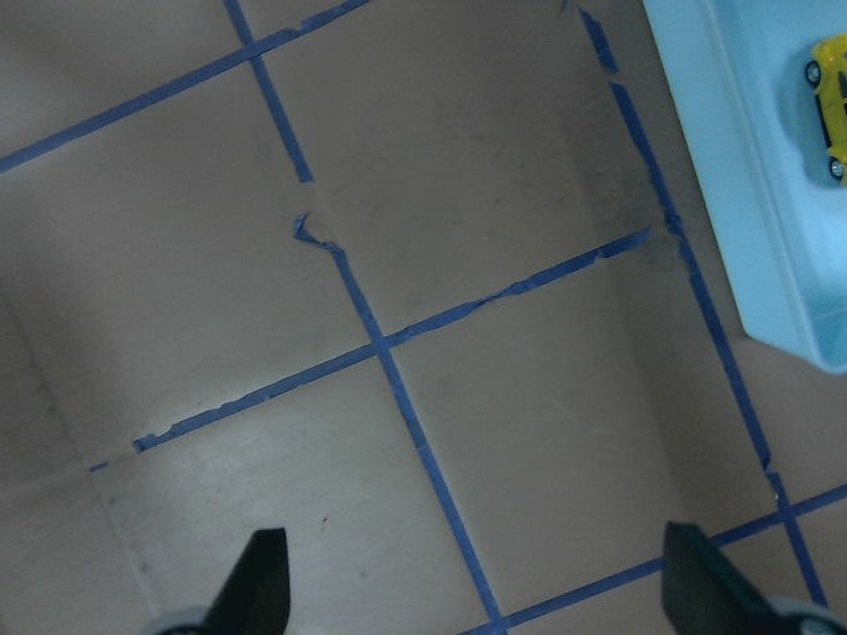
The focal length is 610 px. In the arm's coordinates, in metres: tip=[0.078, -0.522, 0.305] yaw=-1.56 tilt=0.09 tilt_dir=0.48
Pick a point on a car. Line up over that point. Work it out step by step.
Car: pixel (827, 65)
Spot straight below the gripper: (460, 388)
Offset right in the image ≈ 0.255 m
Offset up in the image ≈ 0.224 m
Image right, in the arm's axes = (cos(yaw), sin(yaw)) = (cos(-1.56), sin(-1.56)) = (0.011, -1.000)
Image up, in the arm's axes = (-sin(yaw), cos(yaw)) = (1.000, 0.011)
Move = offset right × image right + offset up × image up = 0.255 × (0.011, -1.000) + 0.224 × (1.000, 0.011) = (0.227, -0.253) m
New position = tip + move = (0.078, -0.522) + (0.227, -0.253) = (0.305, -0.775) m
Length of the move = √(0.227² + (-0.253)²) = 0.340 m
Lined up to begin with (within 0.02 m)? 0.340 ≥ 0.02, so no
